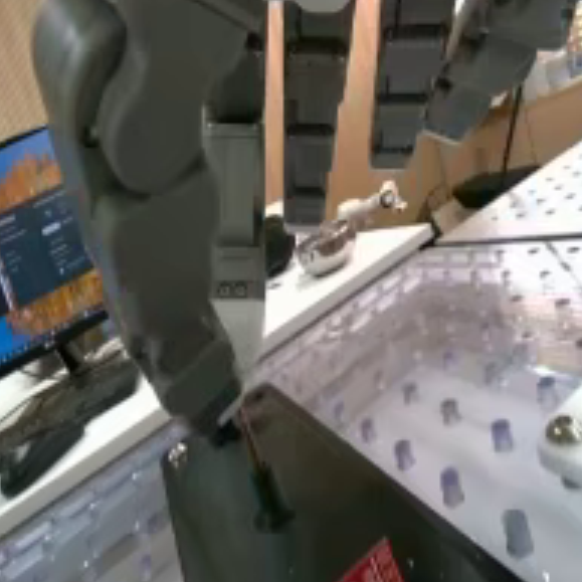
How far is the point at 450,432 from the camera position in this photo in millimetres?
152

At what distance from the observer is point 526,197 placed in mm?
352

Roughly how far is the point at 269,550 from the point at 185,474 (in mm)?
78

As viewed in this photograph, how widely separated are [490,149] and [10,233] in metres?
2.933

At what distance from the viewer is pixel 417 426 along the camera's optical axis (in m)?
0.164

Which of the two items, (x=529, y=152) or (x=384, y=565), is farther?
(x=529, y=152)

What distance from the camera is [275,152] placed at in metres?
2.699

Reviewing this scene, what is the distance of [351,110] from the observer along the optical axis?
303.8 centimetres

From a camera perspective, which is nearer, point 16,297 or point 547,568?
point 547,568

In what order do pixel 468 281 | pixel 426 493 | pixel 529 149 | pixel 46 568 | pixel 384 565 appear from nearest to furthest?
pixel 384 565, pixel 426 493, pixel 46 568, pixel 468 281, pixel 529 149

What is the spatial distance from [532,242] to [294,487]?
0.203 metres

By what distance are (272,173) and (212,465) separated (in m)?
2.591

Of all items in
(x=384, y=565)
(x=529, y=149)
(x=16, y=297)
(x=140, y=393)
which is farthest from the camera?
(x=529, y=149)

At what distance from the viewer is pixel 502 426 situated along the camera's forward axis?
5.59 inches

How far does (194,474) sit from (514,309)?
16.8 centimetres

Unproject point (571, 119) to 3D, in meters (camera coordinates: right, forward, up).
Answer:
(1.581, 2.275, 0.730)

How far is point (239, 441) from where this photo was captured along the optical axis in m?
0.202

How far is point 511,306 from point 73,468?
0.521 m

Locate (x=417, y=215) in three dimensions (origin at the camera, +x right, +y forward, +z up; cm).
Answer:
(100.5, 325.6, 45.0)

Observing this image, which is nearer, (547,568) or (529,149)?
(547,568)

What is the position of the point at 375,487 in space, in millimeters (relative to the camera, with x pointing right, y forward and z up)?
(27, 133, -48)

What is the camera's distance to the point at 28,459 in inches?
20.83

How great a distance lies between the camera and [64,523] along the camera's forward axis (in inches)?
9.17
